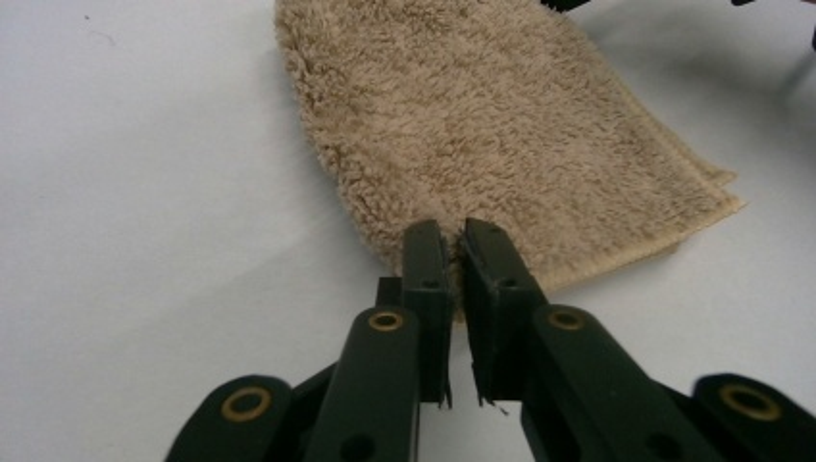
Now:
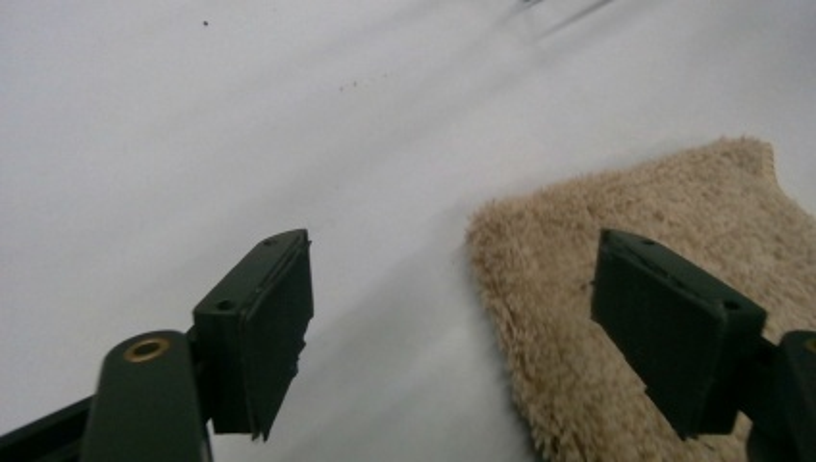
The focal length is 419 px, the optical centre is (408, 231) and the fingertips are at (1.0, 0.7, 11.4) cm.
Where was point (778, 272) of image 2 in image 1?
[551, 65]
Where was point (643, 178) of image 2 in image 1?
out of view
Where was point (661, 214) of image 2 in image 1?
[466, 11]
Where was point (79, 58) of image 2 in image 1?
out of view
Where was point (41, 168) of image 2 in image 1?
out of view
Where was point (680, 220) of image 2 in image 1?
[480, 18]
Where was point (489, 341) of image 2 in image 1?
[292, 110]
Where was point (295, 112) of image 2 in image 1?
out of view
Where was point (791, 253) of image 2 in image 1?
[565, 53]
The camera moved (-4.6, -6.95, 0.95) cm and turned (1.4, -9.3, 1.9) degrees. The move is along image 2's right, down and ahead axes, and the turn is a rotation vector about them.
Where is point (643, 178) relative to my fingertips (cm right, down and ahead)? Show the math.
In image 1: out of view, so can't triangulate
Estimated depth ≈ 16.0 cm
Right of the camera = (x − centre x) × depth ÷ focal length = (643 − 408) × 16.0 ÷ 419 = 9.0 cm
Down from the camera = (y − centre y) × depth ÷ focal length = (178 − 231) × 16.0 ÷ 419 = -2.0 cm
From the fingertips = (right, down, depth) − fingertips = (9.0, -2.0, 16.0) − (1.0, 0.7, 11.4) = (8.0, -2.7, 4.6) cm
Would closing now pinch that exact spot? no
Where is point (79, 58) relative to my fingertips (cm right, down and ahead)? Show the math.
In image 1: out of view, so can't triangulate
Estimated depth ≈ 18.8 cm
Right of the camera = (x − centre x) × depth ÷ focal length = (79 − 408) × 18.8 ÷ 419 = -14.8 cm
Down from the camera = (y − centre y) × depth ÷ focal length = (58 − 231) × 18.8 ÷ 419 = -7.8 cm
From the fingertips = (right, down, depth) − fingertips = (-14.8, -7.8, 18.8) − (1.0, 0.7, 11.4) = (-15.8, -8.5, 7.4) cm
Would closing now pinch that exact spot? no
